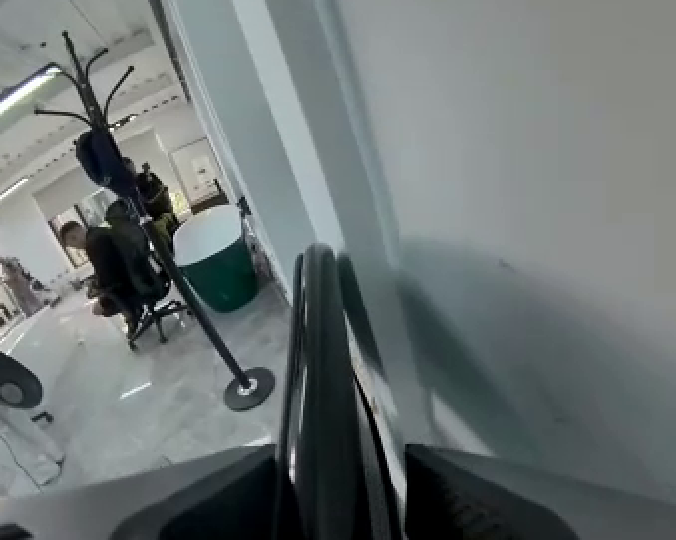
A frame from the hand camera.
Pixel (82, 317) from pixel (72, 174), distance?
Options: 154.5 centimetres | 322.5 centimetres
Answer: 322.5 centimetres
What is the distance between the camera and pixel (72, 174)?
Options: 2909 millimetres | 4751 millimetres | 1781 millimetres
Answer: 4751 millimetres
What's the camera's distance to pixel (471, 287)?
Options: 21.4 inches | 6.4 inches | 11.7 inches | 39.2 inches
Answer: 6.4 inches
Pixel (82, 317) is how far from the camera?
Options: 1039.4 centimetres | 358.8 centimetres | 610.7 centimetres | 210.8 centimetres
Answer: 358.8 centimetres
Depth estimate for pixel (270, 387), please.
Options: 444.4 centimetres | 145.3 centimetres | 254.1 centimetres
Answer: 145.3 centimetres
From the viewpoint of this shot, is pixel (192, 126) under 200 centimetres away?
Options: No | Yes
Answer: No
